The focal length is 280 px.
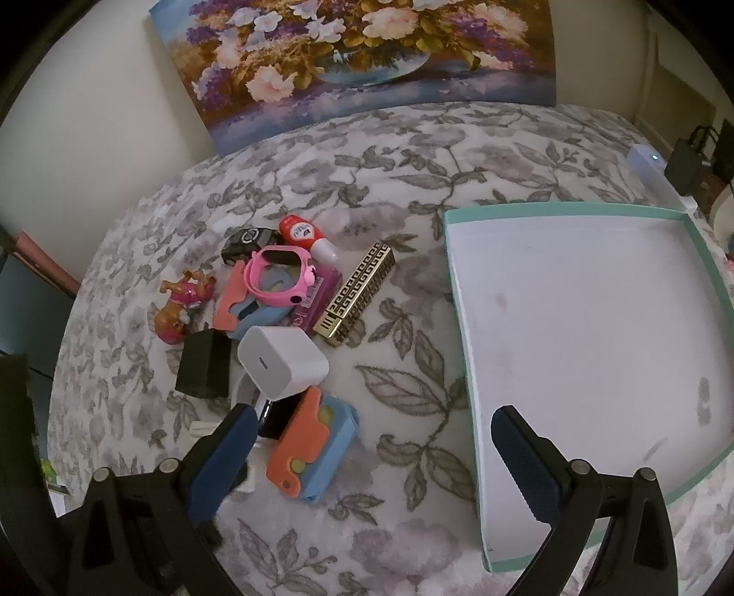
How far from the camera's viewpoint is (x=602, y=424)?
0.416 ft

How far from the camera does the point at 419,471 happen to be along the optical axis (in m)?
0.150

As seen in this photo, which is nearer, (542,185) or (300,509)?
(300,509)

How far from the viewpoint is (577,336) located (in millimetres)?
154

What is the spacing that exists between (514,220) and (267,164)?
329 mm

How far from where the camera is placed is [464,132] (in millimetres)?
269

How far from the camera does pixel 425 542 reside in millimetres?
130

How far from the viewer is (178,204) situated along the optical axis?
37.6cm

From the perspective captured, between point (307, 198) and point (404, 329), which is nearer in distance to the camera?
point (404, 329)

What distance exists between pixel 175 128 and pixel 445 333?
2.162 feet

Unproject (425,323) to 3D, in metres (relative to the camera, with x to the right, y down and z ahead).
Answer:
(0.036, 0.000, 0.188)

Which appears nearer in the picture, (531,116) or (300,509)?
(300,509)

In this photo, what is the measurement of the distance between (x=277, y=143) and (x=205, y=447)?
44.0cm

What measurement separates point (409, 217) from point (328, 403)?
16.4 cm

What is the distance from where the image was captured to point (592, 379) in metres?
0.140

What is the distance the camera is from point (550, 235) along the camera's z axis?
0.609ft

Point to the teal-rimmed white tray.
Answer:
(459,294)

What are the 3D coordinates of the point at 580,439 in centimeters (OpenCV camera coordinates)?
(12.9, 7.2, 12.9)
